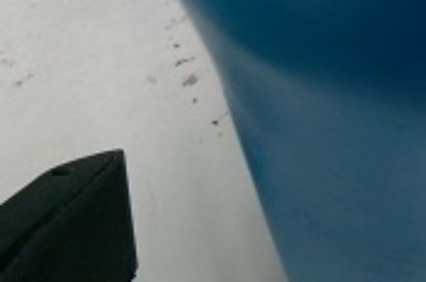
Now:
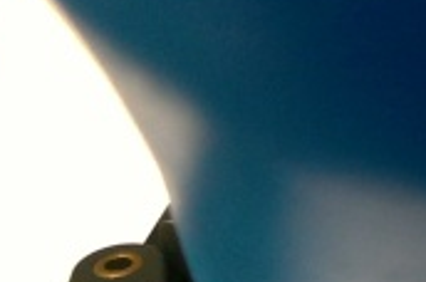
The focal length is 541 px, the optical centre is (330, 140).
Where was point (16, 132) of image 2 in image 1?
out of view
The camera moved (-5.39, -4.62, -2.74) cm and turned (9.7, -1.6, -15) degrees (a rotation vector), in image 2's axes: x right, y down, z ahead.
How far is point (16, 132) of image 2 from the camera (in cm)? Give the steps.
In image 1: out of view, so can't triangulate
Estimated depth: about 26.2 cm
